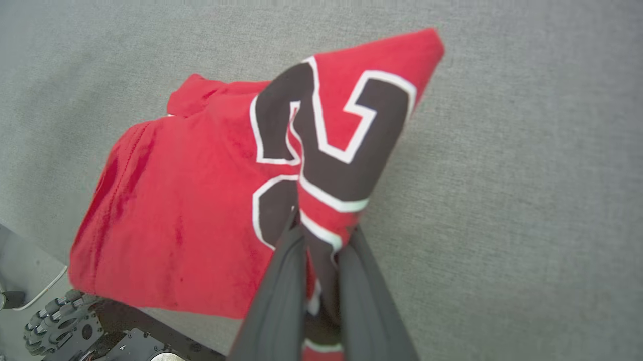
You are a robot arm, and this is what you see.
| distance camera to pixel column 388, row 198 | 16.7 cm |
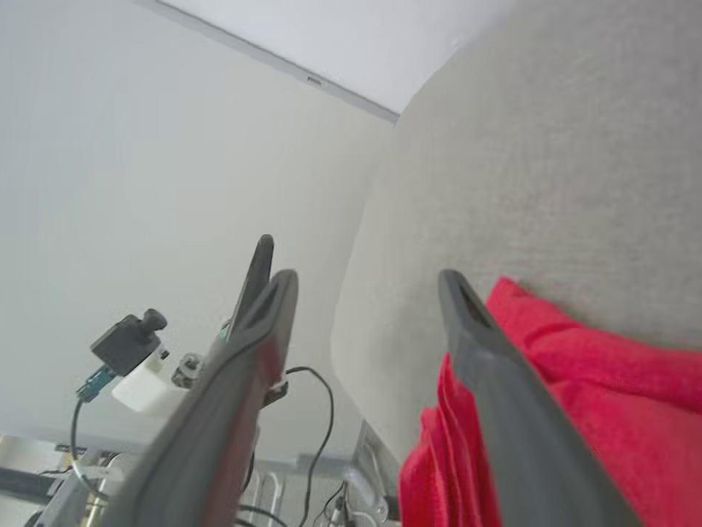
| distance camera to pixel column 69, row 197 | 76.8 cm |
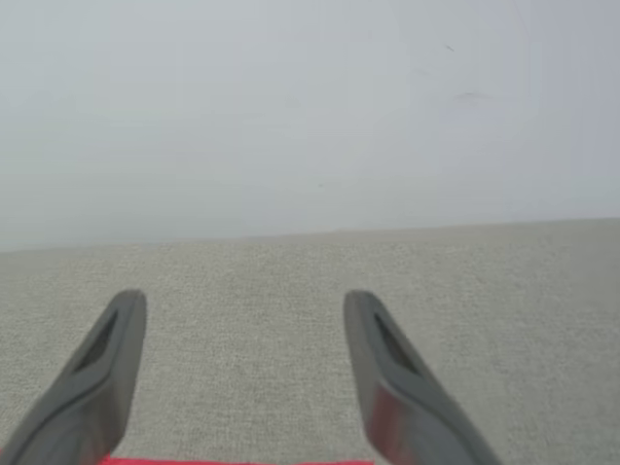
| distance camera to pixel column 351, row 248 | 43.5 cm |
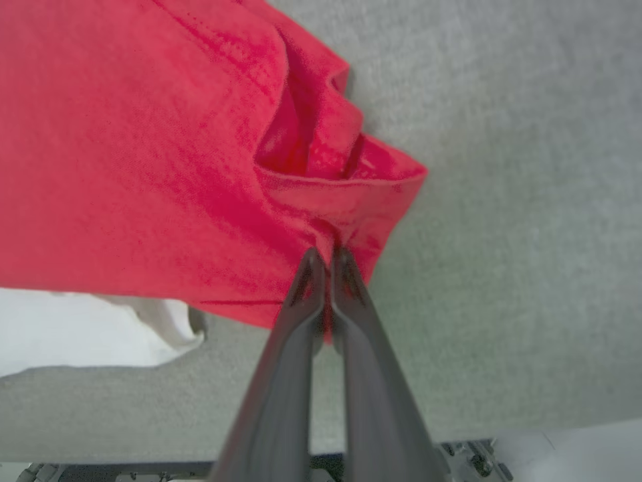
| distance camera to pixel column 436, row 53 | 9.7 cm |
